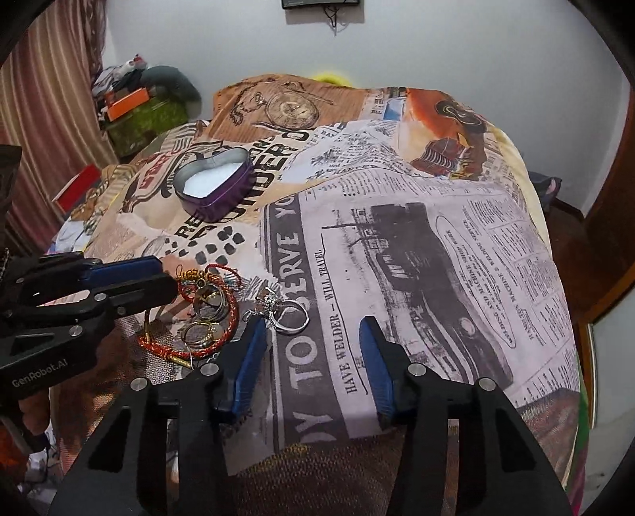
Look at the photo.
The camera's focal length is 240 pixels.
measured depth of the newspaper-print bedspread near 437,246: 179 mm
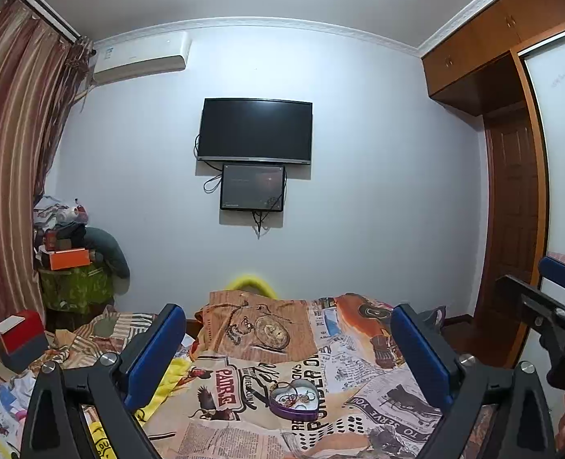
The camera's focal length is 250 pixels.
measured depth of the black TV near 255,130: 1521 mm
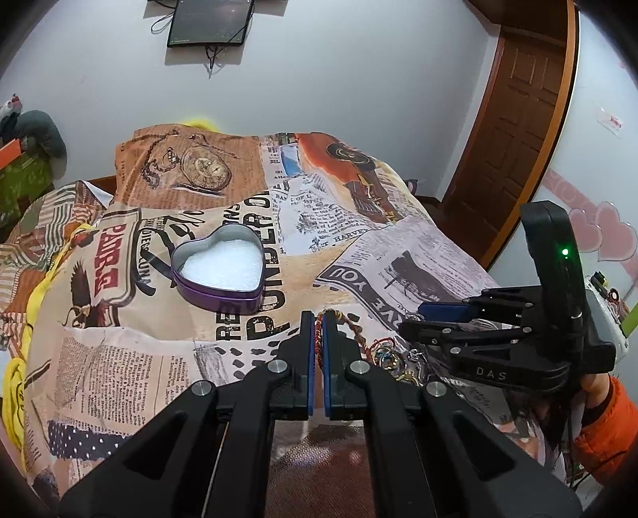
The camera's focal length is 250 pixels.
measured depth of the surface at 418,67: 1222 mm
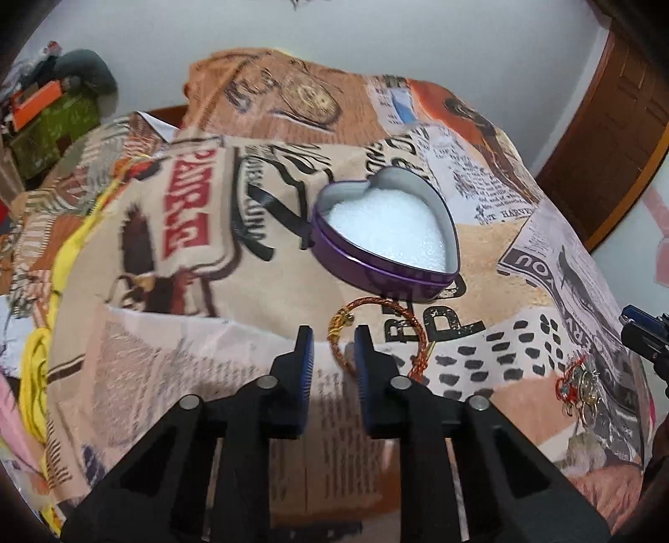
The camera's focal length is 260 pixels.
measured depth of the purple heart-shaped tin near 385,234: 163 mm
